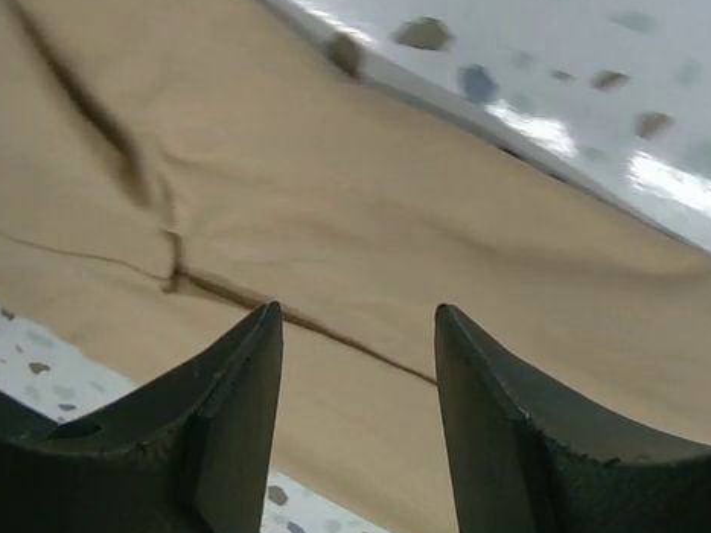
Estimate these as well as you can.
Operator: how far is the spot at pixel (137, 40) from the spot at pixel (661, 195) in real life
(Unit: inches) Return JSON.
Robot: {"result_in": 8.2}
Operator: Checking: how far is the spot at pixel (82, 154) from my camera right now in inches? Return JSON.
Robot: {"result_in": 11.1}
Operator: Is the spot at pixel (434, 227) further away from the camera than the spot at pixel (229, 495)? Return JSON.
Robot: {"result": true}
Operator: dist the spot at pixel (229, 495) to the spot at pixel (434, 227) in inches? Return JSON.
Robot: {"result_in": 6.5}
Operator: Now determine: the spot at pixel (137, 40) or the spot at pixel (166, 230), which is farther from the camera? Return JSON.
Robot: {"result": "spot at pixel (166, 230)"}
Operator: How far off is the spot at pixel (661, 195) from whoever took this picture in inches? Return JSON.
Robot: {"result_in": 8.1}
